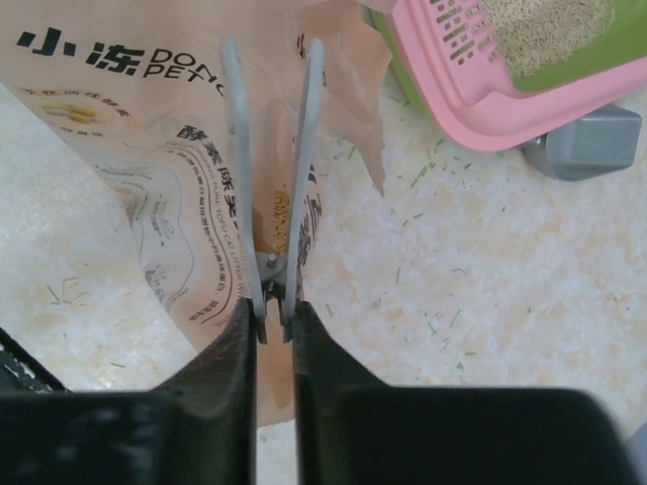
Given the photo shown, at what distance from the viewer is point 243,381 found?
8.1 cm

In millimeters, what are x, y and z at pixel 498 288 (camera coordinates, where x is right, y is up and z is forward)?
(196, -52, 504)

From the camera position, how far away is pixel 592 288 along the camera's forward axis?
1.839 feet

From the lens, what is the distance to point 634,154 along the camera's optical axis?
492mm

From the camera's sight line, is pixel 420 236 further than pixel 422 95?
Yes

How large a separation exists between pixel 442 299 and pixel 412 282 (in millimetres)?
44

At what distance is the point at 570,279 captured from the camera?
543mm

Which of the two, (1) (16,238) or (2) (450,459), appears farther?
(1) (16,238)

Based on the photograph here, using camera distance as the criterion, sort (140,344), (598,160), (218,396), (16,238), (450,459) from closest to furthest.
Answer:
(450,459) < (218,396) < (16,238) < (140,344) < (598,160)

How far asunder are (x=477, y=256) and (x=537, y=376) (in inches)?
7.85

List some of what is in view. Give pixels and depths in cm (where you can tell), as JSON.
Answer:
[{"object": "grey two-armed clip", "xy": [301, 152]}, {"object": "marbled table", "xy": [523, 283], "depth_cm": 51.6}]

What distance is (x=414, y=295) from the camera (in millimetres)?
465

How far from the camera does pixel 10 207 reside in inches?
12.33

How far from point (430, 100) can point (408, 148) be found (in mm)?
96

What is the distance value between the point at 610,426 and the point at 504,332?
532 mm

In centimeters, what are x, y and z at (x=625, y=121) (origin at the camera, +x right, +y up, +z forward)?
(31.5, 12.6, 47.6)

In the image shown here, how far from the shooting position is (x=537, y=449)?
3.2 cm

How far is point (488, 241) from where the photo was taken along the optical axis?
48.4 cm
